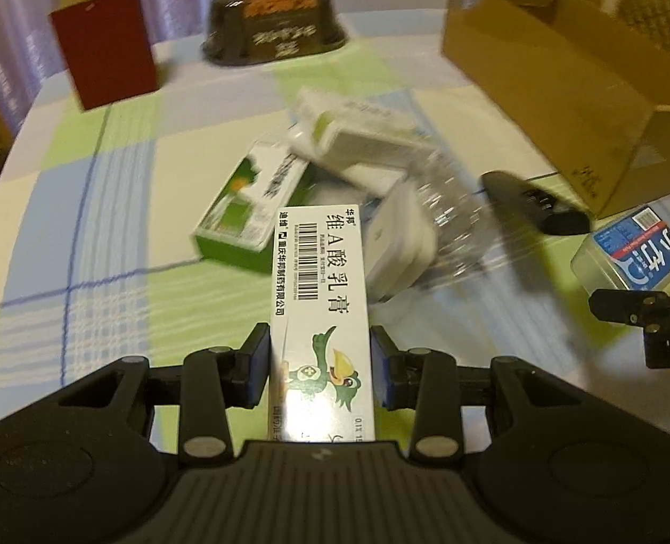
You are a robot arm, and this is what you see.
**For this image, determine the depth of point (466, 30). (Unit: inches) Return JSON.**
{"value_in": 16.0}

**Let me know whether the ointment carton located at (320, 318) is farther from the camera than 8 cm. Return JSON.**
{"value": true}

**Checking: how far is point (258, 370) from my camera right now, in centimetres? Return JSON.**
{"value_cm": 11.9}

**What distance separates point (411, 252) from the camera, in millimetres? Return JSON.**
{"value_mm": 221}

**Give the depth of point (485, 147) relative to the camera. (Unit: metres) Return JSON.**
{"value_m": 0.366}

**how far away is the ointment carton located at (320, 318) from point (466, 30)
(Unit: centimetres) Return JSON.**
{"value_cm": 44.1}

